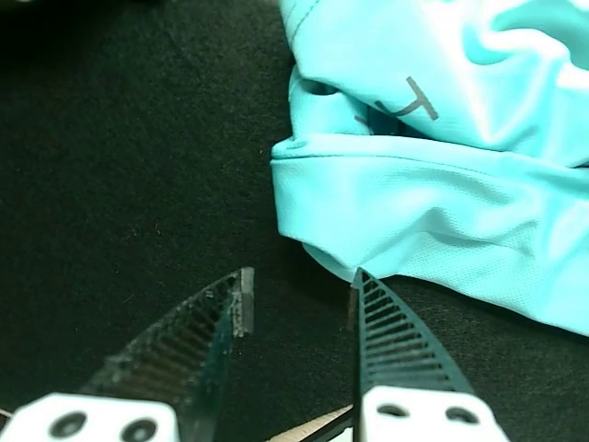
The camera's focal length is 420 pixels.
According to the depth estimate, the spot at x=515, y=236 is 17.5 cm from the camera.
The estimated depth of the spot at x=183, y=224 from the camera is 20.2 cm.
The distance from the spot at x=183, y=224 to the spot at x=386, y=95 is 11.1 cm.
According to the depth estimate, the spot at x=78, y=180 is 20.6 cm from the camera.
